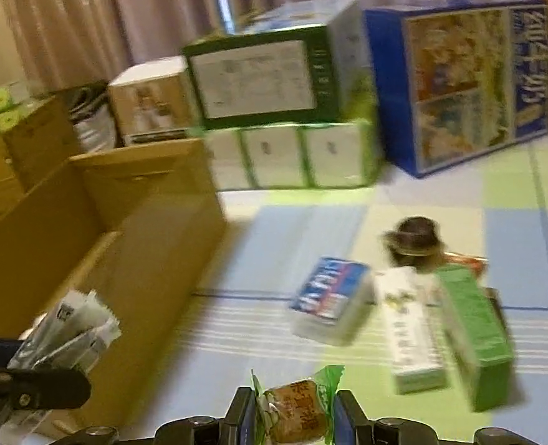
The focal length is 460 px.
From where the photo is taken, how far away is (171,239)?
1.574ft

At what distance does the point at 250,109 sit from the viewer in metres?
0.631

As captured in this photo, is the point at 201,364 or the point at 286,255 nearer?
the point at 201,364

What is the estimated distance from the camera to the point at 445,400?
33.9cm

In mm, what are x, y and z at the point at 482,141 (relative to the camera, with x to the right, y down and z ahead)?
(306, -129, 641)

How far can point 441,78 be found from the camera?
1.881ft

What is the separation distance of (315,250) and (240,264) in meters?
0.090

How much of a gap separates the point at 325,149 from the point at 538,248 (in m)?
0.303

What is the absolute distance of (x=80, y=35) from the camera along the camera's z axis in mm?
1801

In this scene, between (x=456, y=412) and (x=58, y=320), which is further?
(x=456, y=412)

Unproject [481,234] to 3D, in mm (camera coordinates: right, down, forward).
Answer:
(239, 9, 505)

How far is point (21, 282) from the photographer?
1.720 feet

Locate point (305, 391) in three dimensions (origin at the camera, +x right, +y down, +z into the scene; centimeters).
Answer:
(1.0, 5.4, 14.3)

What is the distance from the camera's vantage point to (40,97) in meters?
1.525

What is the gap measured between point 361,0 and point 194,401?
1428 mm

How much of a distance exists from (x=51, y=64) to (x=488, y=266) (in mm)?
2116

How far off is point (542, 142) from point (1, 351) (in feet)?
2.497

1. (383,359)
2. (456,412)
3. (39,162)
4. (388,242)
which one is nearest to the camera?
(456,412)

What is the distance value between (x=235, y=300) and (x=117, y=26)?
62.56 inches

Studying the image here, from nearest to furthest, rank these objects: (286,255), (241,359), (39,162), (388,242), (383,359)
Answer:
(383,359), (241,359), (388,242), (286,255), (39,162)

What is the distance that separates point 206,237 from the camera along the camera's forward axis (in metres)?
0.561

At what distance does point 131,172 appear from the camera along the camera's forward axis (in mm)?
606

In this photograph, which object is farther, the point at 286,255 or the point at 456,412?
the point at 286,255
